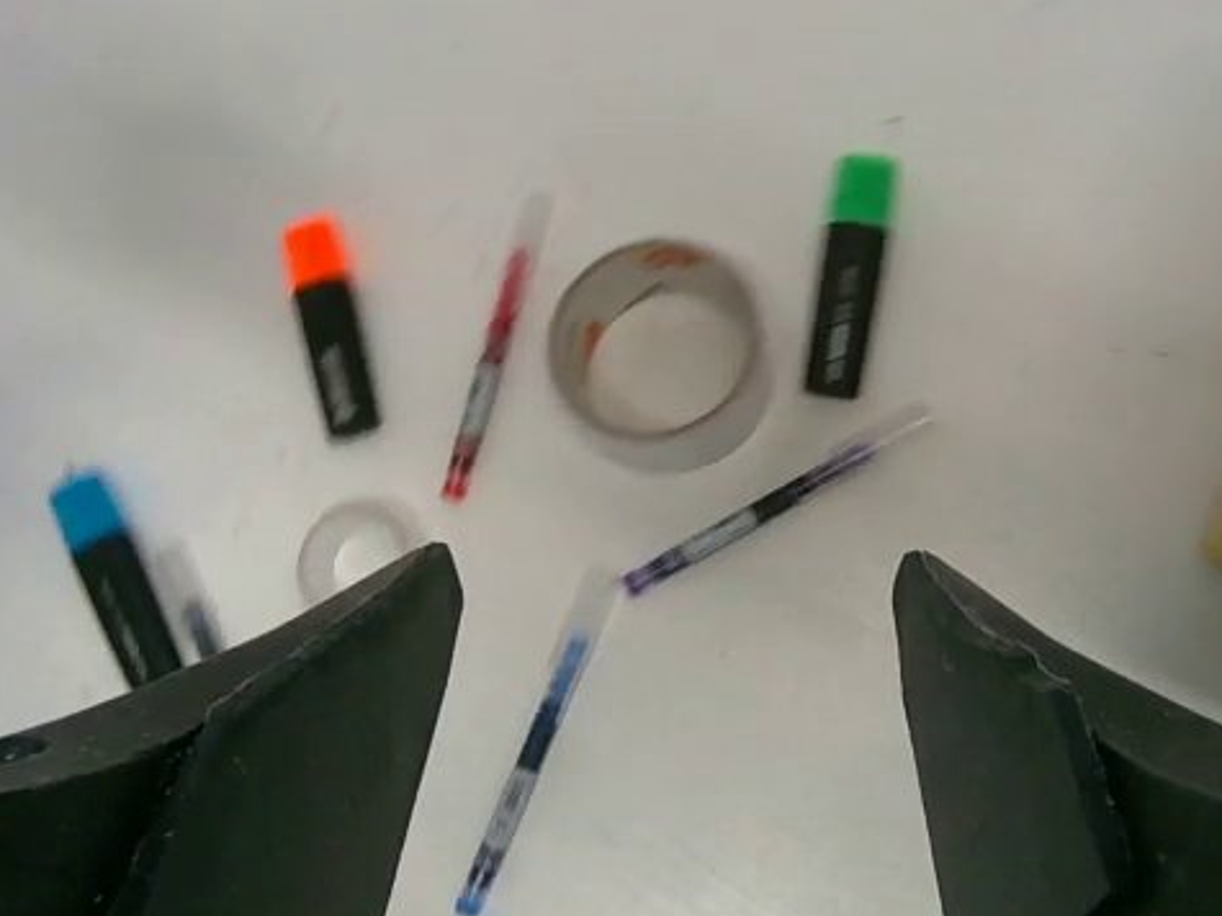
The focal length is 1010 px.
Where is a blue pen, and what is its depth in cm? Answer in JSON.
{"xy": [598, 587], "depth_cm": 41.4}
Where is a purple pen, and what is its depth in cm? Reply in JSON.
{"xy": [860, 451], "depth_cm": 40.6}
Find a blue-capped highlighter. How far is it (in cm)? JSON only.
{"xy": [106, 559], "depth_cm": 43.3}
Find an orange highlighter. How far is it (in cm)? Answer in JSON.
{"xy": [317, 258], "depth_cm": 45.4}
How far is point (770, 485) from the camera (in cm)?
41.3
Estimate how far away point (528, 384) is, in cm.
44.0
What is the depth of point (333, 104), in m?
0.493
